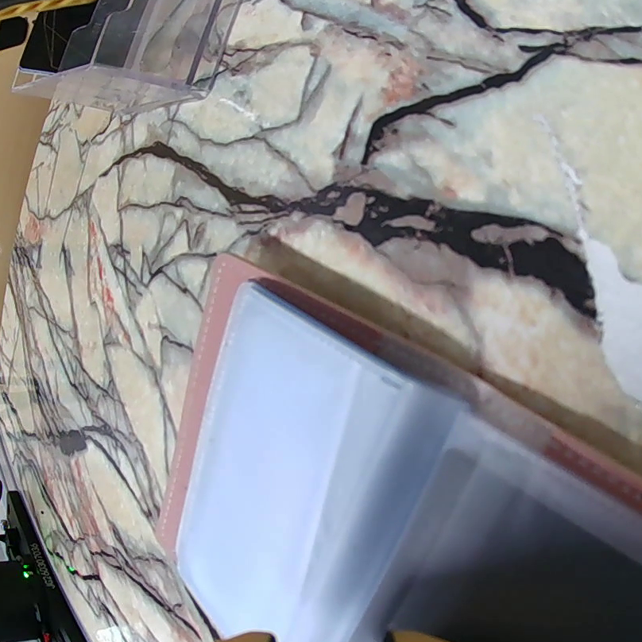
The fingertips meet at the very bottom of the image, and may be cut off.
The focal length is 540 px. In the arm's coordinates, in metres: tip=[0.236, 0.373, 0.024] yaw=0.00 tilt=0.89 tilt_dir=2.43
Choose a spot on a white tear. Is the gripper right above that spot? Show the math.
White tear: at (626, 307)
Spot straight below the gripper: (388, 592)
Gap right in the image: about 0.043 m
Gap up in the image: about 0.054 m
Image right, in the arm's axes = (cos(yaw), sin(yaw)) = (cos(0.00), sin(0.00)) = (1.000, 0.000)
Image up, in the arm's axes = (-sin(yaw), cos(yaw)) = (0.000, 1.000)
Move = gap right * image right + gap up * image up = 0.043 * (1.000, 0.000) + 0.054 * (0.000, 1.000) = (0.043, 0.054) m
Target = tip + move = (0.236, 0.373) + (0.043, 0.054) = (0.279, 0.427) m
Length of the move = sqrt(0.043^2 + 0.054^2) = 0.069 m
Lined up (within 0.02 m)? 0.069 >= 0.02, so no
